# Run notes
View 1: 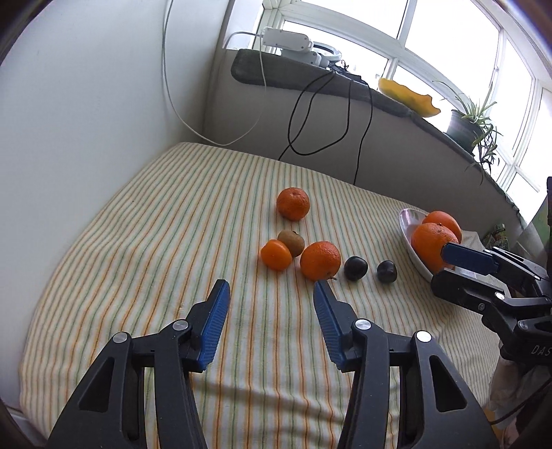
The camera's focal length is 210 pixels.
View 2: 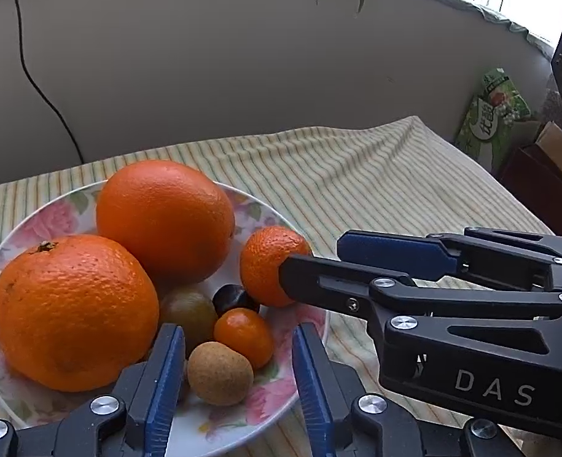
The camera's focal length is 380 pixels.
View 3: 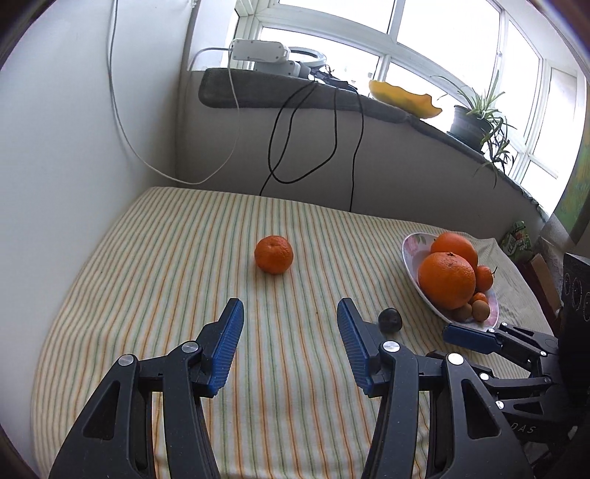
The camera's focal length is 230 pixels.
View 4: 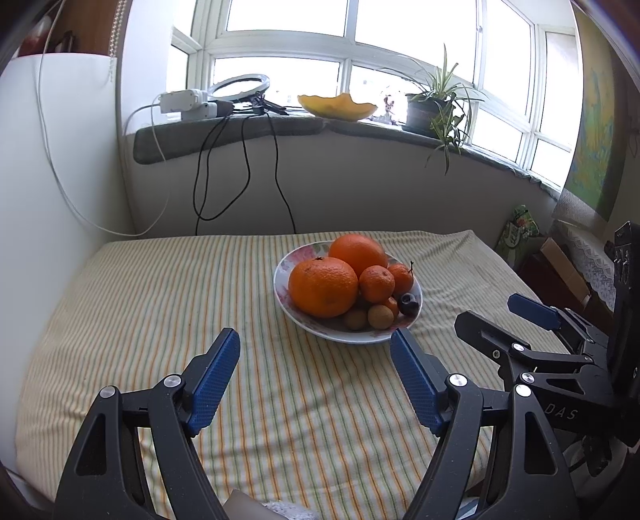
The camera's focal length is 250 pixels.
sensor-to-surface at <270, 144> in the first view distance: 454 mm
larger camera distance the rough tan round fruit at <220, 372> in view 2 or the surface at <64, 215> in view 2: The surface at <64, 215> in view 2
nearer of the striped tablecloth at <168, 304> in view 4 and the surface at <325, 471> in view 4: The surface at <325, 471> in view 4
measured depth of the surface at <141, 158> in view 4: 392 mm
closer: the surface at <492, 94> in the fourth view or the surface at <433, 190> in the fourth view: The surface at <433, 190> in the fourth view
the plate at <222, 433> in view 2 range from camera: 126 mm
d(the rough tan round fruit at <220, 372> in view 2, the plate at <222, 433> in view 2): 24 mm
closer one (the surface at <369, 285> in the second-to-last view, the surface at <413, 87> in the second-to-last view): The surface at <369, 285> in the second-to-last view
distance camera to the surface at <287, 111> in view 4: 564 mm
